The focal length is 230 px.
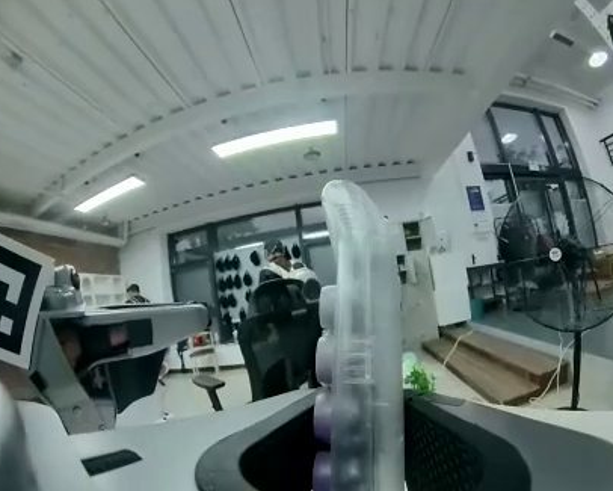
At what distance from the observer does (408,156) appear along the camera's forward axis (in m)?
3.197

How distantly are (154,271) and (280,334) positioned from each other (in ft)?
13.295

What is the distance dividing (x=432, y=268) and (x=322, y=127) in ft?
7.108

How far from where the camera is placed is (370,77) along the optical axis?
5.690 feet

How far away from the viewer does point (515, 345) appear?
55.18 inches

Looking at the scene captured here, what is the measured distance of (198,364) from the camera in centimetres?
335.4

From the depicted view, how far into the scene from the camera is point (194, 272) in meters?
4.071

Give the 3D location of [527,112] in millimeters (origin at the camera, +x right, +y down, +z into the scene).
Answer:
(5211, -3692, 3679)

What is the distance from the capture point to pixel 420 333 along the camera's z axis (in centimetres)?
262.0

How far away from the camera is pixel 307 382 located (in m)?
0.956

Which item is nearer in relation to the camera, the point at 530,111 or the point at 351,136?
the point at 351,136

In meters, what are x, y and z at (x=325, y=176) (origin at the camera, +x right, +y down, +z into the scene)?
(0.274, -1.117, 3.640)

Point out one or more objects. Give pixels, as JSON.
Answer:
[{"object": "calculator", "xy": [361, 386]}]

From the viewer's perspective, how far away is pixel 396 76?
1.702 m

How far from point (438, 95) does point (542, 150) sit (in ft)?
14.334

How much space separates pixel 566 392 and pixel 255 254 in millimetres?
4225

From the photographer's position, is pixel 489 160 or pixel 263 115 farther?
pixel 489 160
